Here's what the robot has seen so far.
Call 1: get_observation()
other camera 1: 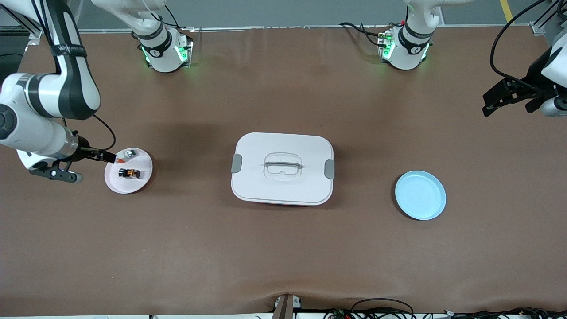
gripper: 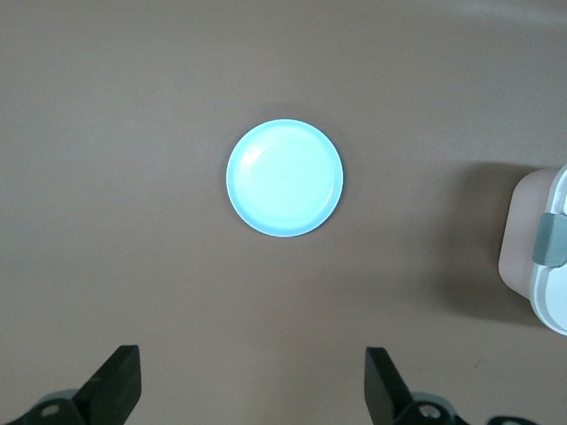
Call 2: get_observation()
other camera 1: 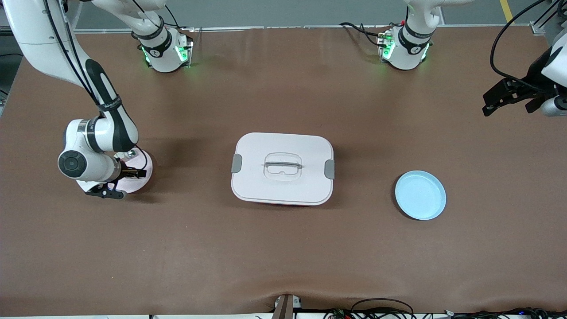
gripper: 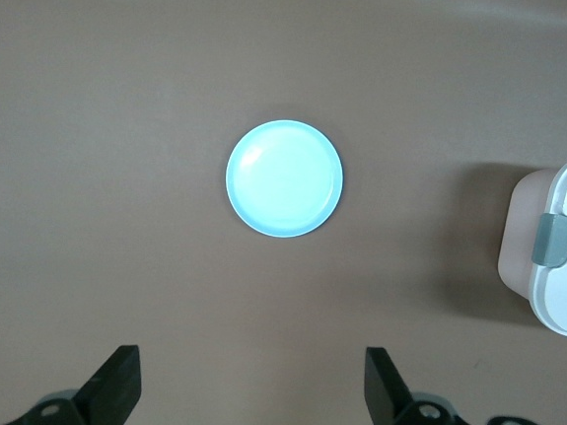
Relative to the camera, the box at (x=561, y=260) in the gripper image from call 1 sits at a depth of 0.470 m.
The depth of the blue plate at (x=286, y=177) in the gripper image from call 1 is 0.620 m.
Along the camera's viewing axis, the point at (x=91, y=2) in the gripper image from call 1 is 0.611 m out.
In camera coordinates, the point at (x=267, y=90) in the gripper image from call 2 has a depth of 0.617 m.
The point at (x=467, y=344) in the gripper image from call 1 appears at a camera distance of 0.642 m.
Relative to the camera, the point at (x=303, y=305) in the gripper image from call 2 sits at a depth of 0.644 m.
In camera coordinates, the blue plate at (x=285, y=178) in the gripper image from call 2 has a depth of 0.622 m.
